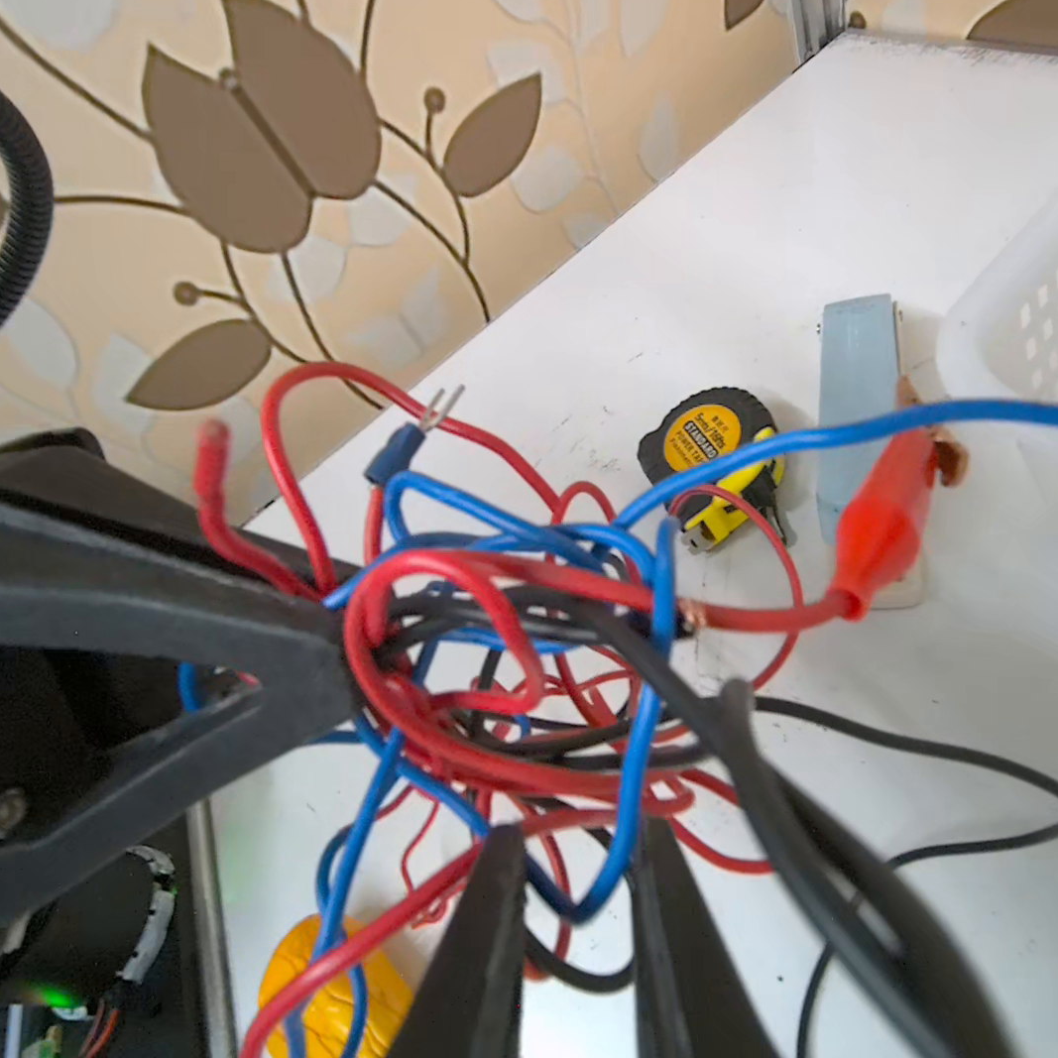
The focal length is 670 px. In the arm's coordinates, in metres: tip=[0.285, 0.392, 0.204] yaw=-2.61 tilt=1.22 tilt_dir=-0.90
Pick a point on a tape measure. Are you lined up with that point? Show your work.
Tape measure: at (723, 417)
Going straight down, the gripper lands at: (784, 1007)
Offset right in the picture ≈ 0.024 m, after correcting for the viewing angle (in raw pixels, the point is left of the landing spot)
Offset up in the picture ≈ 0.224 m
Picture right, in the arm's axes = (cos(yaw), sin(yaw)) = (cos(-2.61), sin(-2.61)) = (-0.862, -0.507)
Picture up, in the arm's axes = (-sin(yaw), cos(yaw)) = (0.507, -0.862)
Move = offset right × picture right + offset up × picture up = 0.024 × (-0.862, -0.507) + 0.224 × (0.507, -0.862) = (0.093, -0.205) m
Target = tip + move = (0.285, 0.392) + (0.093, -0.205) = (0.378, 0.187) m
Distance to move = √(0.093² + (-0.205)²) = 0.225 m
Lined up (within 0.02 m)? 0.225 ≥ 0.02, so no
